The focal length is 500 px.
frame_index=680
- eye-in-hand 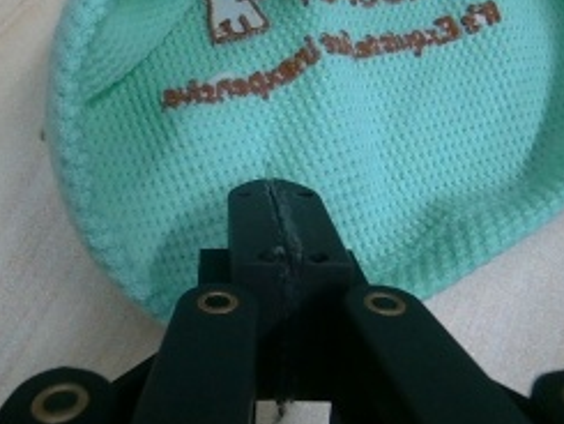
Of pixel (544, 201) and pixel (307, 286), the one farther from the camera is pixel (544, 201).
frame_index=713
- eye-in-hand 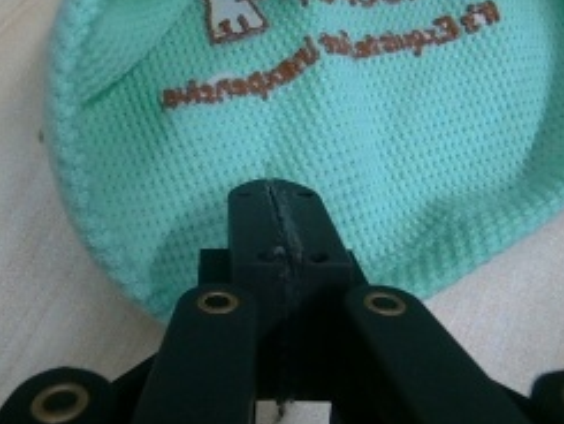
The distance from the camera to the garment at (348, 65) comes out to 12.8 cm.
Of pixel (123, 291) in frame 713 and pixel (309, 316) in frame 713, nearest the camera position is pixel (309, 316) in frame 713.
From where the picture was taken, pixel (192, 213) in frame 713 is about 9.5 cm away.
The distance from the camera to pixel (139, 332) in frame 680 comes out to 10.0 cm.
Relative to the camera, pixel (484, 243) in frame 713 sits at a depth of 12.4 cm.
